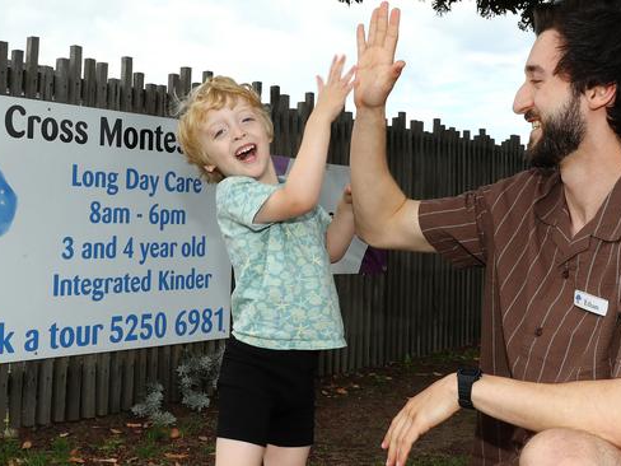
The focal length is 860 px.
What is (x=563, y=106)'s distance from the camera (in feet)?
8.47

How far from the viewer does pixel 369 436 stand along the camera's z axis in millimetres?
6309

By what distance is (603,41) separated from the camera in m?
2.56

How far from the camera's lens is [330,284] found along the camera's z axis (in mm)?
3306

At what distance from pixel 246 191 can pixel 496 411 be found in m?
1.32

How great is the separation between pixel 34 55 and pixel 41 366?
7.19ft

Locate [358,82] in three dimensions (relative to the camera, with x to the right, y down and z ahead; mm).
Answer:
(162, -512, 2905)

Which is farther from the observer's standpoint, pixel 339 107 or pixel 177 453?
pixel 177 453

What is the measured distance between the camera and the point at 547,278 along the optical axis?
8.36 feet

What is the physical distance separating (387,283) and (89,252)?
397 centimetres

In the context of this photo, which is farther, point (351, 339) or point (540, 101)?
point (351, 339)

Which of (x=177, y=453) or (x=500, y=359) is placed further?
(x=177, y=453)

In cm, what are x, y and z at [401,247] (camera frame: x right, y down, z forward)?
(33, 5, 314)

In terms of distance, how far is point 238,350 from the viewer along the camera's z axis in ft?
10.3

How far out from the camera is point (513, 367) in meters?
2.57

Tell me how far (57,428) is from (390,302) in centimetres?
418

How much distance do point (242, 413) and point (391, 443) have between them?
0.86m

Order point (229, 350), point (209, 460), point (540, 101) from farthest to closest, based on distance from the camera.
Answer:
1. point (209, 460)
2. point (229, 350)
3. point (540, 101)

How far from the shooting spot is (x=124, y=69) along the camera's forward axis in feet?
21.5

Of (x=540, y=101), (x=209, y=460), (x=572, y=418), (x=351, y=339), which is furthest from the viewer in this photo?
(x=351, y=339)

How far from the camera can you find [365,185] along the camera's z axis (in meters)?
2.99

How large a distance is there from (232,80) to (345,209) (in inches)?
27.4

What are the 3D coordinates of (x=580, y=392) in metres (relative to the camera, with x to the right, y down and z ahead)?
(0.67, 0.40, 2.12)
